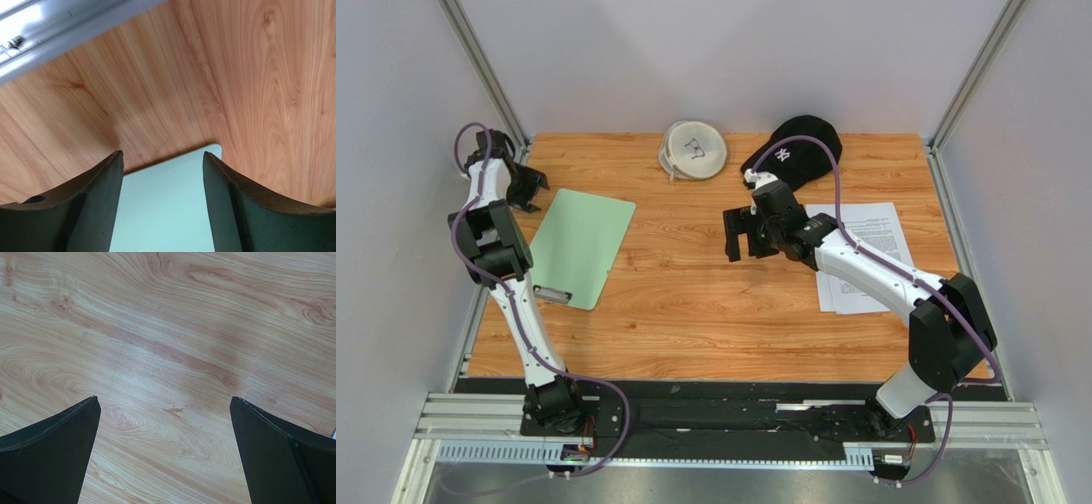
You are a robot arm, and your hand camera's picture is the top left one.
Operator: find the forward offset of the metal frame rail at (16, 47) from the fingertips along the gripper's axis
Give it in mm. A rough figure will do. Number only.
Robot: 12
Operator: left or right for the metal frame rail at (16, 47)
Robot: left
